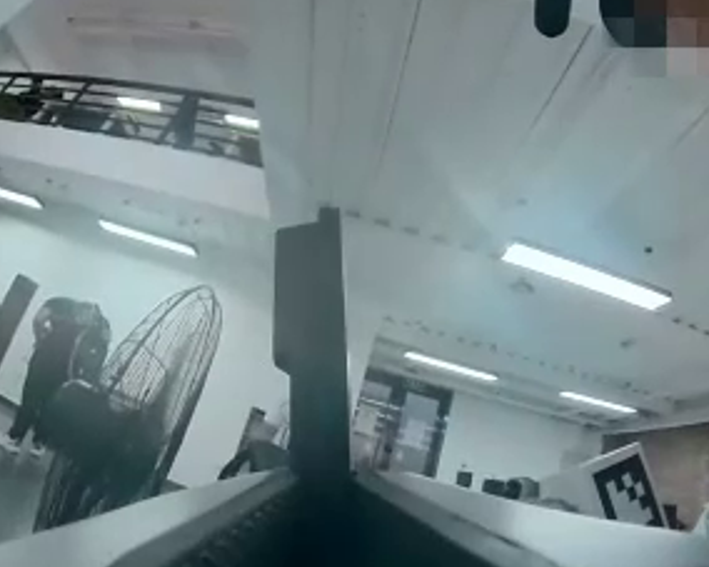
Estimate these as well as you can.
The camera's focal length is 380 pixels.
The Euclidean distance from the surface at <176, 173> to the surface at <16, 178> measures two hundred seventy-nine centimetres.
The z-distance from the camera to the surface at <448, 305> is three hundred ninety-eight centimetres.
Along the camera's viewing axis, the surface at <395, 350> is four hundred eighty-six centimetres out.
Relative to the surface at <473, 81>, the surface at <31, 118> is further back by one hundred sixty-seven centimetres.
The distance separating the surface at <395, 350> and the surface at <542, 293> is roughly two hundred thirteen centimetres.
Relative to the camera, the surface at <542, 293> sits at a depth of three hundred twenty-four centimetres.
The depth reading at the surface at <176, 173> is two hundred ninety-one centimetres.
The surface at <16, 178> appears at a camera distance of three hundred fifty-five centimetres.
